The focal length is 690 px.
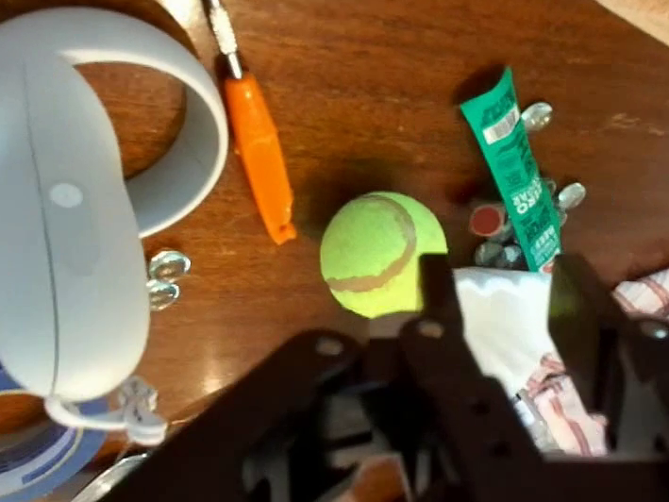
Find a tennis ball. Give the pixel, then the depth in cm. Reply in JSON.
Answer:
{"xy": [379, 251], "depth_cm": 31.4}

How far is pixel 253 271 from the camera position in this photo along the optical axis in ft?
1.224

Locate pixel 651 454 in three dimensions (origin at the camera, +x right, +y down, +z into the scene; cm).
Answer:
(4.8, 3.1, 10.4)

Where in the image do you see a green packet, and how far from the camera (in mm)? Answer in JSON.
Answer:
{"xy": [516, 165], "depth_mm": 360}

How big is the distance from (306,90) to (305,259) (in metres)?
0.113

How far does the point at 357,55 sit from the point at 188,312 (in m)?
0.169

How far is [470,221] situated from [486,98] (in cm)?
10.4

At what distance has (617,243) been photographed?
508 mm

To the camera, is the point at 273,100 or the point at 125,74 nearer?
the point at 125,74

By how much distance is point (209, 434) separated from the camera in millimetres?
99

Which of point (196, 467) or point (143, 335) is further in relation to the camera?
point (143, 335)

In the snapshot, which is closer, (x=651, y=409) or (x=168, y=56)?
(x=651, y=409)

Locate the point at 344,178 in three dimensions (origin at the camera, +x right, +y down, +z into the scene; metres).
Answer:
(0.005, -0.036, 0.348)

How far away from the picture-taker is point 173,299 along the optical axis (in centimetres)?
35.6

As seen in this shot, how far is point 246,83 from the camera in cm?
27.0

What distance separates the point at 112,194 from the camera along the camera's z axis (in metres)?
0.205

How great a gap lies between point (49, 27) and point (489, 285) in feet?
0.959

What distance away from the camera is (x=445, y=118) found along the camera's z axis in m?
0.343

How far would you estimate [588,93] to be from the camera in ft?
1.220
